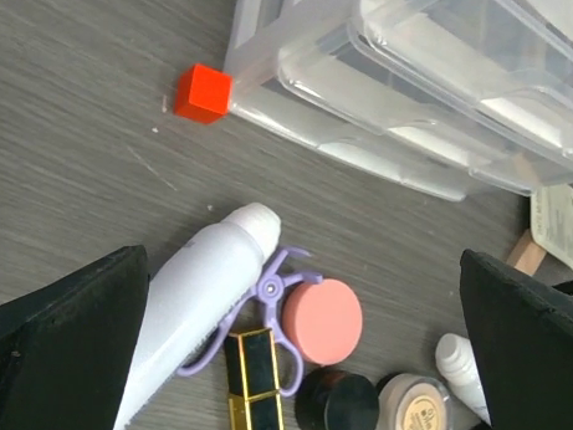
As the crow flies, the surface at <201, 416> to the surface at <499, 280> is 24.0 cm.
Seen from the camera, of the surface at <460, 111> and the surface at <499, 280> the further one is the surface at <460, 111>.
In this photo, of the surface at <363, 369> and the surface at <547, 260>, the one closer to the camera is the surface at <363, 369>.
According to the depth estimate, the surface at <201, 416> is 31.2 cm from the camera.
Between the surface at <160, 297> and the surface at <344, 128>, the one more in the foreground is the surface at <160, 297>.
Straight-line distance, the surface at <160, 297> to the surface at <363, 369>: 17.5 cm.
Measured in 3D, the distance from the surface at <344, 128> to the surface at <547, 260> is 30.2 cm.
